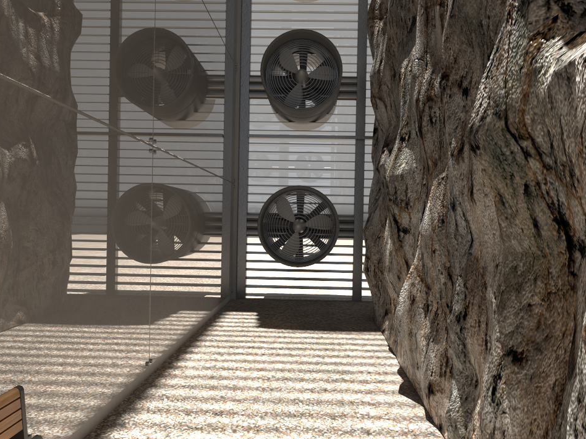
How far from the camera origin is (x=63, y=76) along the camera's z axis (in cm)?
383

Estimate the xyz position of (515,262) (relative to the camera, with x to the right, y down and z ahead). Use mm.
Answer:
(1243, 238, 3042)

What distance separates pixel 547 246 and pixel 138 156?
3996mm

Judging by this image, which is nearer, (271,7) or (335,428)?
(335,428)

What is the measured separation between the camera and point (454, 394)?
4181 mm

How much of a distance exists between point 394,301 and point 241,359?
90.6 inches

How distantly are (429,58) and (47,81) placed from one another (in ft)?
11.9

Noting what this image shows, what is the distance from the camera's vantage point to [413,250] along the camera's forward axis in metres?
6.21

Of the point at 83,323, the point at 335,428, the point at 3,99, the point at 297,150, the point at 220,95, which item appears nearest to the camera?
the point at 3,99

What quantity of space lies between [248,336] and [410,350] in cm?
323

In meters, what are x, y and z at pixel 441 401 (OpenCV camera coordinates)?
(1.25, 1.54, 4.59)

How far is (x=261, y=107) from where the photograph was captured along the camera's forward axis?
12.2 metres

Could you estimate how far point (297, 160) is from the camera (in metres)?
12.0

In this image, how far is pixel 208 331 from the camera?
27.8 ft

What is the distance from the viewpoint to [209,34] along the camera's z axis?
29.5 ft

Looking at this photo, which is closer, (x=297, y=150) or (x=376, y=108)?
(x=376, y=108)

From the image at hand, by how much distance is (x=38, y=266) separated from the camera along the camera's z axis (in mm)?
3518

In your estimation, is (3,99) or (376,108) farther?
(376,108)

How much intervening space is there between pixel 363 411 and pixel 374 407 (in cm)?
15

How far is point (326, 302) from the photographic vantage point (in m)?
11.7

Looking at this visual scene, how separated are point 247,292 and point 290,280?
41.2 inches

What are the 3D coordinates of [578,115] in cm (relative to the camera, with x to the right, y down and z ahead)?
(103, -37, 196)

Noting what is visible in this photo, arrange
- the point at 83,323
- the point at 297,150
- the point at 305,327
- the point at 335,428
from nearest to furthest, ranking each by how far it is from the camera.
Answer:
the point at 83,323, the point at 335,428, the point at 305,327, the point at 297,150
